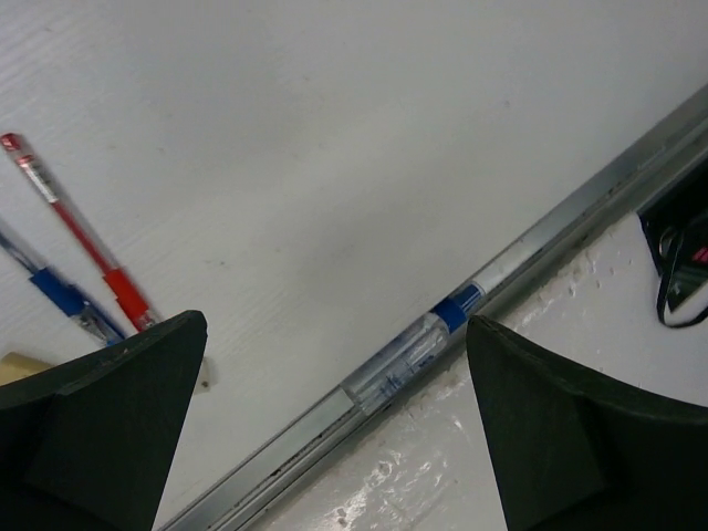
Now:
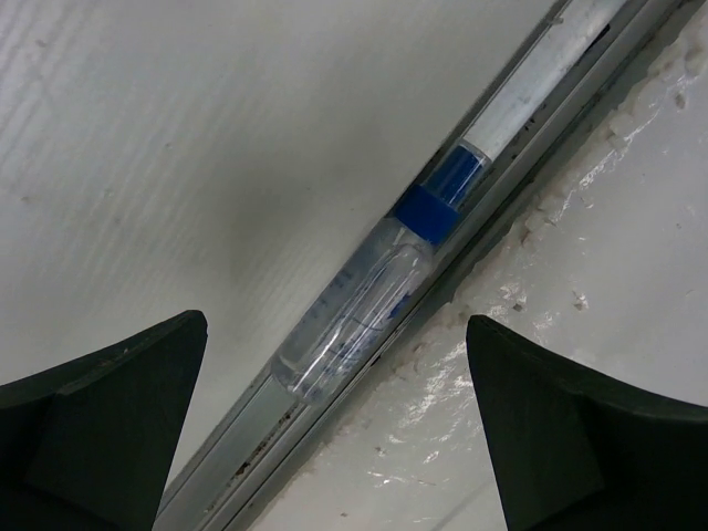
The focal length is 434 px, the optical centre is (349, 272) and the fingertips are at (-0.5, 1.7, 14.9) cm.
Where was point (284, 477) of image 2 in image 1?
[301, 487]
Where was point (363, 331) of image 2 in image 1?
[406, 370]
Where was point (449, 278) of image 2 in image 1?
[450, 355]
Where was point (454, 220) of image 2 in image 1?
[462, 318]
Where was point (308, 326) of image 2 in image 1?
[375, 361]
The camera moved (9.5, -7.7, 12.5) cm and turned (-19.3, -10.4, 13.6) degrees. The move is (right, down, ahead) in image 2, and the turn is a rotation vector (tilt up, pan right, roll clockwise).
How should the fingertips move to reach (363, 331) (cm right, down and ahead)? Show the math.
In image 1: (406, 370)
Lens distortion: small
With the camera's turn undone = (406, 370) rotated by (19.3, 10.4, -13.6) degrees = (493, 198)
Parallax in y = 198 - 331 = -133 px
Pixels from centre = 198 - 272 = -74 px
Depth = (focal length × move down - pixels from centre × move ahead) / parallax = (434 × (-7.7) - (-74) × 12.5) / (-133) = (-3341.8 - (-925)) / (-133) = -2416.8 / (-133) = 18.2 cm
Right of the camera = (x - centre x) × depth / focal length = (363 - 349) × 18.2 / 434 = 0.6 cm
Down from the camera = (y - centre y) × depth / focal length = (331 - 272) × 18.2 / 434 = 2.5 cm
Offset = (right, down, depth) - fingertips = (0.6, 2.5, 18.2) - (-0.5, 1.7, 14.9) = (1.1, 0.8, 3.3) cm
If I closed now, would that point be between the fingertips? no
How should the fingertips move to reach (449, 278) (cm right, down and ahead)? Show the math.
In image 1: (450, 355)
Lens distortion: small
With the camera's turn undone = (450, 355) rotated by (19.3, 10.4, -13.6) degrees = (538, 171)
Parallax in y = 171 - 278 = -107 px
Pixels from centre = 171 - 272 = -101 px
Depth = (focal length × move down - pixels from centre × move ahead) / parallax = (434 × (-7.7) - (-101) × 12.5) / (-107) = (-3341.8 - (-1262.5)) / (-107) = -2079.3 / (-107) = 19.4 cm
Right of the camera = (x - centre x) × depth / focal length = (449 - 349) × 19.4 / 434 = 4.5 cm
Down from the camera = (y - centre y) × depth / focal length = (278 - 272) × 19.4 / 434 = 0.3 cm
Offset = (right, down, depth) - fingertips = (4.5, 0.3, 19.4) - (-0.5, 1.7, 14.9) = (5.0, -1.4, 4.5) cm
If I closed now, would that point be between the fingertips? no
